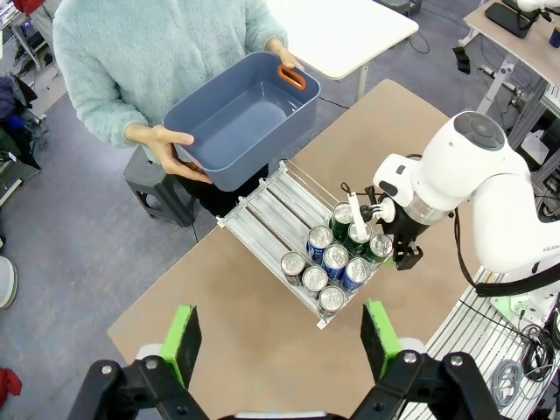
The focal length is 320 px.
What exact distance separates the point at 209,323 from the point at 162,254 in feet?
3.78

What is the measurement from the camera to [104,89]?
0.58 metres

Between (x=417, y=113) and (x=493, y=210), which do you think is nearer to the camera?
(x=493, y=210)

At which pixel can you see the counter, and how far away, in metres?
[254,350], 0.688 metres

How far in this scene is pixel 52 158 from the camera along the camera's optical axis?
211.2cm

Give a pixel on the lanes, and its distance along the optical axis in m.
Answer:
(279, 204), 0.825 m

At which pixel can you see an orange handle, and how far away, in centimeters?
(292, 79), 64.9 centimeters

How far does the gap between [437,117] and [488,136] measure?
2.297 feet

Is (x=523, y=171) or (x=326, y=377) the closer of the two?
(x=523, y=171)

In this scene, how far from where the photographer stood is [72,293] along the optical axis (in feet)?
5.42

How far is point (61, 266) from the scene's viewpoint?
1.73 m

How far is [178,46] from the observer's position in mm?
574

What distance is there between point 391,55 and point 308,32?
5.153 ft

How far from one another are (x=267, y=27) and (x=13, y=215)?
8.292 ft

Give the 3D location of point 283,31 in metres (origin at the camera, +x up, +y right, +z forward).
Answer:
(0.445, 0.005, 0.687)

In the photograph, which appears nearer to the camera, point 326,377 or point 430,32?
point 326,377

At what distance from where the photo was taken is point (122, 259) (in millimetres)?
1741

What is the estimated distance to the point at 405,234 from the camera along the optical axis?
48.8cm

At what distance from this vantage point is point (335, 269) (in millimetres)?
611

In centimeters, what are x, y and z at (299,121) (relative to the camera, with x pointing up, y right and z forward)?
(18.2, 3.7, 61.2)
